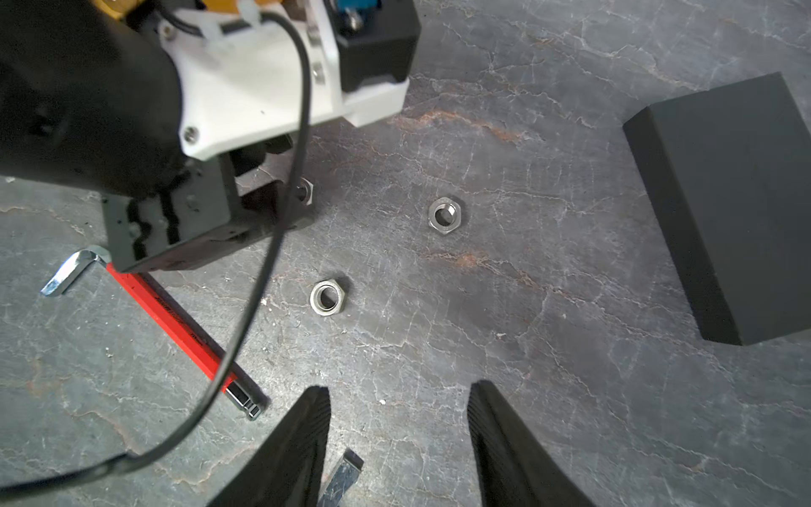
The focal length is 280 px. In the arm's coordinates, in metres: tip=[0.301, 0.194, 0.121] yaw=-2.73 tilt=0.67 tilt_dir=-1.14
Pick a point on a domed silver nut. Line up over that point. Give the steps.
Domed silver nut: pixel (327, 296)
Where the gripper would land: (402, 356)
Offset right in the picture: about -0.057 m
Offset up in the picture: about 0.039 m
Picture right, in the arm's axes = (cos(yaw), sin(yaw)) = (cos(-2.73), sin(-2.73)) = (-0.916, -0.400)
Picture up, in the arm's axes = (-sin(yaw), cos(yaw)) = (0.400, -0.916)
Move = offset right * picture right + offset up * picture up = -0.057 * (-0.916, -0.400) + 0.039 * (0.400, -0.916) = (0.068, -0.013) m
New position = tip + move = (0.301, 0.194) + (0.068, -0.013) = (0.369, 0.181) m
Distance to move = sqrt(0.068^2 + (-0.013)^2) = 0.069 m
Lined up before moving (within 0.02 m)? 0.069 >= 0.02, so no
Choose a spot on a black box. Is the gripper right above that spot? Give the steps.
Black box: pixel (722, 143)
Where the gripper would land: (402, 356)
Offset right in the picture: about 0.222 m
Offset up in the picture: about 0.139 m
Picture right, in the arm's axes = (cos(yaw), sin(yaw)) = (cos(-2.73), sin(-2.73)) = (-0.916, -0.400)
Picture up, in the arm's axes = (-sin(yaw), cos(yaw)) = (0.400, -0.916)
Move = offset right * picture right + offset up * picture up = 0.222 * (-0.916, -0.400) + 0.139 * (0.400, -0.916) = (-0.148, -0.216) m
New position = tip + move = (0.301, 0.194) + (-0.148, -0.216) = (0.153, -0.022) m
Distance to move = sqrt((-0.148)^2 + (-0.216)^2) = 0.262 m
Lined up (within 0.02 m)? 0.262 >= 0.02, so no
